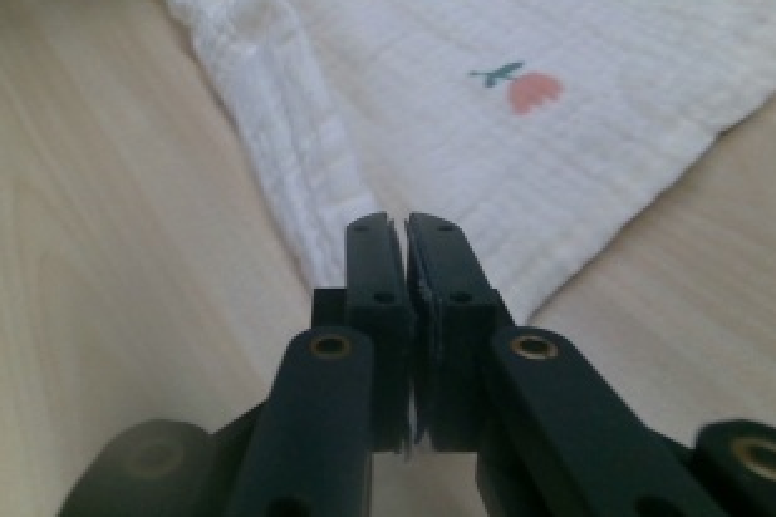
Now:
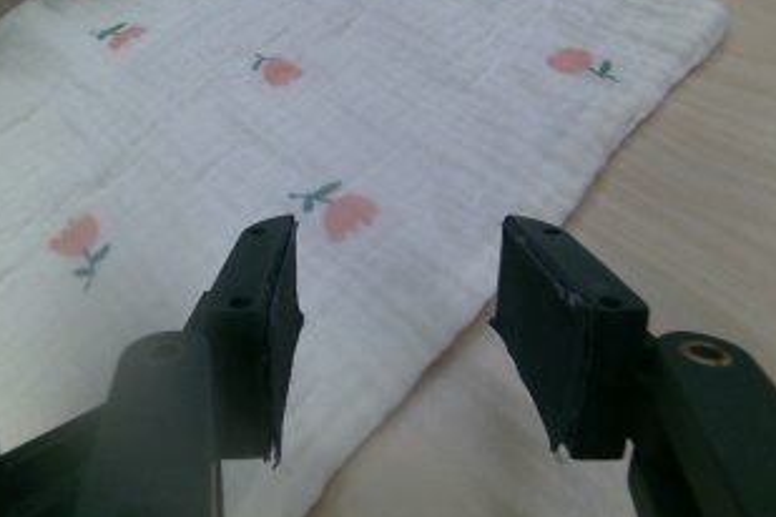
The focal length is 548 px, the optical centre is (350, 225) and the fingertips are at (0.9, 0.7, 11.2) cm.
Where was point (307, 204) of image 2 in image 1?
[489, 81]
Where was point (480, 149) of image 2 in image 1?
[667, 36]
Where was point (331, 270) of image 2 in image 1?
[516, 139]
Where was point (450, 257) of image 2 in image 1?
[644, 129]
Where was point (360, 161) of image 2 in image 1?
[539, 46]
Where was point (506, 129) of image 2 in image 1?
[696, 17]
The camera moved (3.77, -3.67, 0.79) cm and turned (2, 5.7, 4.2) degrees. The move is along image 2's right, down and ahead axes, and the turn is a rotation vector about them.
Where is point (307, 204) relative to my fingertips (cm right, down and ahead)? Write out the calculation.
Same point in image 1: (489, 81)
Lens distortion: small
Corrected for the turn = (489, 81) rotated by (-2, -5.7, -4.2) degrees = (421, 96)
Disparity in x = 421 − 307 = 114 px
Pixels from centre = 421 − 350 = 71 px
Depth = (focal length × move right − pixels from centre × move ahead) ÷ disparity = (548 × 3.77 − 71 × 0.79) ÷ 114 = (2065.96 − 56.09) ÷ 114 = 2009.87 ÷ 114 = 17.6 cm
Right of the camera = (x − centre x) × depth ÷ focal length = (307 − 350) × 17.6 ÷ 548 = -1.4 cm
Down from the camera = (y − centre y) × depth ÷ focal length = (204 − 225) × 17.6 ÷ 548 = -0.7 cm
Offset = (right, down, depth) − fingertips = (-1.4, -0.7, 17.6) − (0.9, 0.7, 11.2) = (-2.3, -1.4, 6.4) cm
Between the fingers? no
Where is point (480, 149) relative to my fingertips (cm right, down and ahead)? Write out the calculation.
Same point in image 1: (667, 36)
Lens distortion: small
Corrected for the turn = (667, 36) rotated by (-2, -5.7, -4.2) degrees = (582, 46)
Disparity in y = 46 − 149 = -103 px
Pixels from centre = 46 − 225 = -179 px
Depth = (focal length × move down − pixels from centre × move ahead) ÷ disparity = (548 × (-3.67) − (-179) × 0.79) ÷ (-103) = (-2011.16 − (-141.41)) ÷ (-103) = -1869.75 ÷ (-103) = 18.2 cm
Right of the camera = (x − centre x) × depth ÷ focal length = (480 − 350) × 18.2 ÷ 548 = 4.3 cm
Down from the camera = (y − centre y) × depth ÷ focal length = (149 − 225) × 18.2 ÷ 548 = -2.5 cm
Offset = (right, down, depth) − fingertips = (4.3, -2.5, 18.2) − (0.9, 0.7, 11.2) = (3.4, -3.2, 7.0) cm
Between the fingers? no
